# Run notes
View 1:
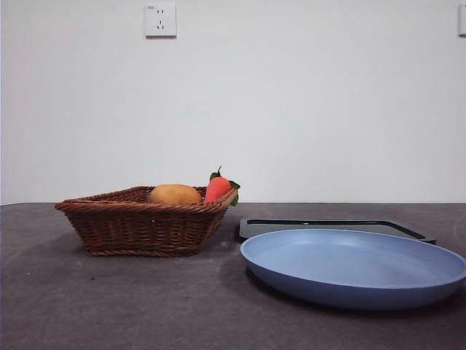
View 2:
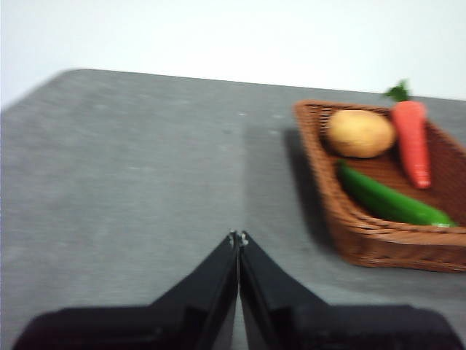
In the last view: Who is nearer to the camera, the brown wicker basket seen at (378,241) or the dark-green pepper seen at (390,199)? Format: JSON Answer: {"estimate": "brown wicker basket"}
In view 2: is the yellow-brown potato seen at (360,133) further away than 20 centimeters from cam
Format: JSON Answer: {"estimate": true}
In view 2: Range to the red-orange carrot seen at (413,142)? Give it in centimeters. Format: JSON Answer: {"estimate_cm": 41.5}
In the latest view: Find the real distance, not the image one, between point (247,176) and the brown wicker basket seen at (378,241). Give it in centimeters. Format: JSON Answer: {"estimate_cm": 18.3}
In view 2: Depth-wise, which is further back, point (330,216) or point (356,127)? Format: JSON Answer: {"estimate": "point (356,127)"}
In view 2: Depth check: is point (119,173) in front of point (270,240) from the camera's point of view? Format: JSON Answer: {"estimate": false}
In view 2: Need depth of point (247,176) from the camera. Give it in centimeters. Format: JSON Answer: {"estimate_cm": 39.0}
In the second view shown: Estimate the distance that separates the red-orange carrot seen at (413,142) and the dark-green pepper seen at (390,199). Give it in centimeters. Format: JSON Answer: {"estimate_cm": 13.6}
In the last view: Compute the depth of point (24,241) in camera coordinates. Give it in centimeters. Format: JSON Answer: {"estimate_cm": 26.8}
